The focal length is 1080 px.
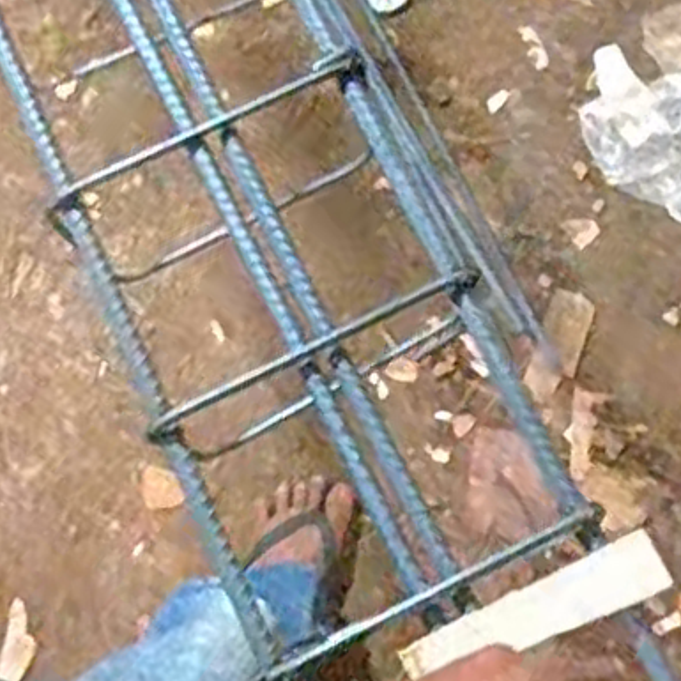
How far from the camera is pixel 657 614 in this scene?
1.315m

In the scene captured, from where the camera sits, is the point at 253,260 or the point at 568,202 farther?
the point at 568,202

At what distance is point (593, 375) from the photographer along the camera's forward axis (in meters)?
1.394

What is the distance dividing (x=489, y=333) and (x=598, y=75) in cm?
41.5

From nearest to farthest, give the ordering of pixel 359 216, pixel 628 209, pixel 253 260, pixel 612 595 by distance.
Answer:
pixel 612 595 < pixel 253 260 < pixel 359 216 < pixel 628 209

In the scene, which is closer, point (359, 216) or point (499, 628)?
point (499, 628)

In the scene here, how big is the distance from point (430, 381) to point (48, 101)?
631 mm

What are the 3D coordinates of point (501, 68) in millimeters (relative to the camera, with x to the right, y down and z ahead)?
(226, -382, 1503)

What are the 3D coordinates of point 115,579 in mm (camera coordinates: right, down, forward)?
(-271, 290, 1344)

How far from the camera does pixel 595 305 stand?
56.61 inches

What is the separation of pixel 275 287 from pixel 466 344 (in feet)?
2.545

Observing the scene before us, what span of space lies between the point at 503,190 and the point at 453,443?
35.5 centimetres

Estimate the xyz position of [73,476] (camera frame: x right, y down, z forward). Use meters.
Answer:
(-0.330, 0.169, 1.375)

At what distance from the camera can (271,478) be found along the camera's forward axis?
132.4 cm

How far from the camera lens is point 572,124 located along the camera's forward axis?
4.880ft

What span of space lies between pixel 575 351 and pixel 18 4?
87.6cm

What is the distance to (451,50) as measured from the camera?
1505mm

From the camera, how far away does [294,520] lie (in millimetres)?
1315

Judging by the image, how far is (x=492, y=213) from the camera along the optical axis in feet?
4.802

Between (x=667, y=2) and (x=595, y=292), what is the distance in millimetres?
447

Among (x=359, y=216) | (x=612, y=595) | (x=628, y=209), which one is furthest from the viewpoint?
(x=628, y=209)

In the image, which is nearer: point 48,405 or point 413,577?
point 413,577

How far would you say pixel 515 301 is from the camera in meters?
1.387
